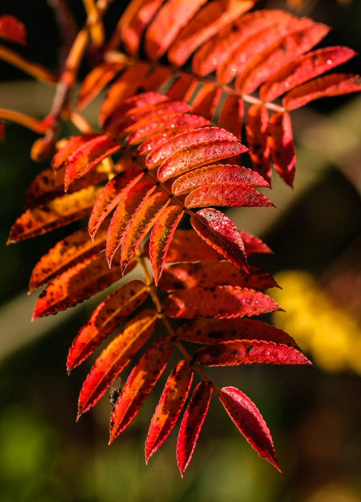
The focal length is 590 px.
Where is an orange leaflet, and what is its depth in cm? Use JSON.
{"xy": [232, 331], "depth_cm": 21.0}
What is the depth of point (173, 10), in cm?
26.1
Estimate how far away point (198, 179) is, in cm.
19.7
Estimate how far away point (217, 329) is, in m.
0.213
